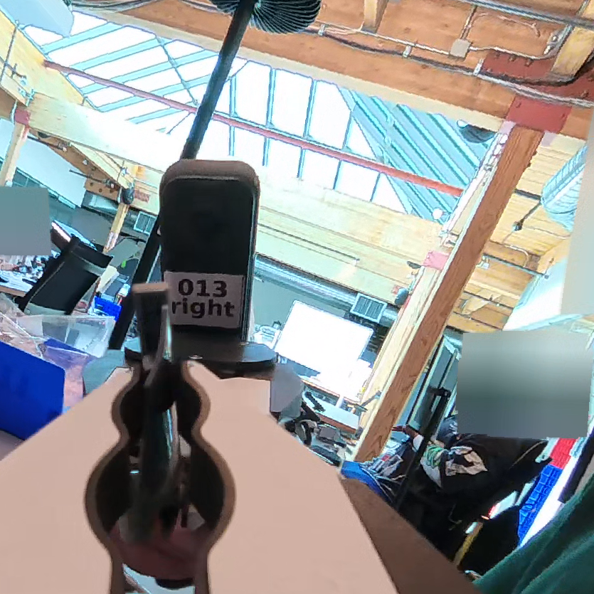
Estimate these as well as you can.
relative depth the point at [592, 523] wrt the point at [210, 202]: 8.5 centimeters
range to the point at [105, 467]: 8.9 centimeters
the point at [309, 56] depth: 477.0 centimeters
